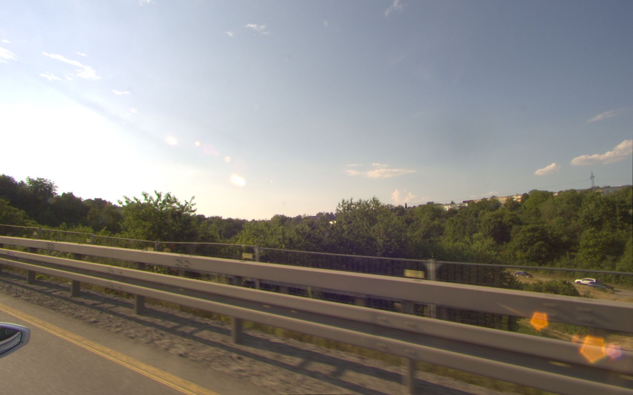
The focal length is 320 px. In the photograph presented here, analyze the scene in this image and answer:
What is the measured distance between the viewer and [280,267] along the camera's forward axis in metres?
20.7

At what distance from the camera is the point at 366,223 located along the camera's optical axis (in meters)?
31.5

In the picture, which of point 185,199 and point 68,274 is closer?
point 68,274

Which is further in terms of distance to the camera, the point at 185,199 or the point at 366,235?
the point at 366,235

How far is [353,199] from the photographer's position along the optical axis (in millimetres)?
34393

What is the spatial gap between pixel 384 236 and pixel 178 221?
1656 cm

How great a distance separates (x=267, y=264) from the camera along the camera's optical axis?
20.5m

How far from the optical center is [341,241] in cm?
2435

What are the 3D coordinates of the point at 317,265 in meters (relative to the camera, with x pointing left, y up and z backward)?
(-0.06, -4.41, -23.99)

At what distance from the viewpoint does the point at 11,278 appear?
23.7 feet

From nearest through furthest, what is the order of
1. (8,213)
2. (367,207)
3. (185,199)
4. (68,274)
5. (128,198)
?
(68,274)
(128,198)
(185,199)
(367,207)
(8,213)

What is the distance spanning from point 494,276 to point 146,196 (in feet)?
99.9

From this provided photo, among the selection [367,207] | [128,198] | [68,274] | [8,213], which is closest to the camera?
[68,274]

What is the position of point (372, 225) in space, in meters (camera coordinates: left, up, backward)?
(-5.40, -2.05, -31.71)

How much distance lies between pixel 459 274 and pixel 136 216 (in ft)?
91.2

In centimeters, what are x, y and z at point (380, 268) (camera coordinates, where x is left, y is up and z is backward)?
(-508, -503, -2587)

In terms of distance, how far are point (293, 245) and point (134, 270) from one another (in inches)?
559

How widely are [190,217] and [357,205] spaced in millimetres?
17487

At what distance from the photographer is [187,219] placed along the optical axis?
19670 mm

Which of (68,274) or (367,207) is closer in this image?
(68,274)

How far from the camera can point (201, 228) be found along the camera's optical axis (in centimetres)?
2129

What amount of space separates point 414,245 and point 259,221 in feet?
54.9

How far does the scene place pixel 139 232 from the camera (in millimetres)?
18654
